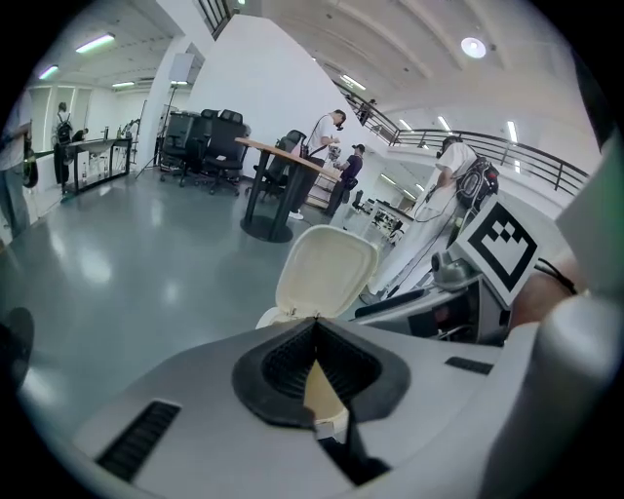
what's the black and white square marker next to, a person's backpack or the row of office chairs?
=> the person's backpack, as seen in the image
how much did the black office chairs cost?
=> can't tell from a photo
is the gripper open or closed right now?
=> The dark jaws look closed, with their tips meeting around a thin cream-colored piece.
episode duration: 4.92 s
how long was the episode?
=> 4.92 s
Give the depth of point 297,270 relative to the camera. I need it in feet. Digits only.
=> 0.9
How far is the tall table near 278,176 from where the picture was taken? I need it in feet. Digits only.
=> 6.3
